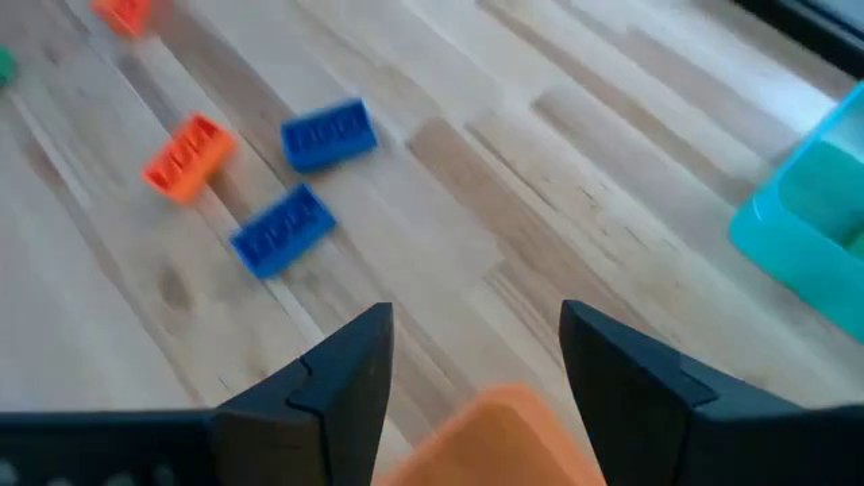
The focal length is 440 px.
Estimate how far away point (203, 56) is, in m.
0.385
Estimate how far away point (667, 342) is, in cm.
27.6
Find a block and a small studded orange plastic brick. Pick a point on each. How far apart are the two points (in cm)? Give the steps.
Block: at (284, 231), depth ~ 30.5 cm
Small studded orange plastic brick: at (181, 168), depth ~ 32.8 cm
Gap across the image ~ 10.0 cm
Depth gap = 32.8 - 30.5 = 2.3 cm
Straight-line distance = sqrt(gap across the image**2 + depth gap**2) = sqrt(10.0**2 + 2.3**2) = 10.3 cm
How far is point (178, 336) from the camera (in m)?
0.305
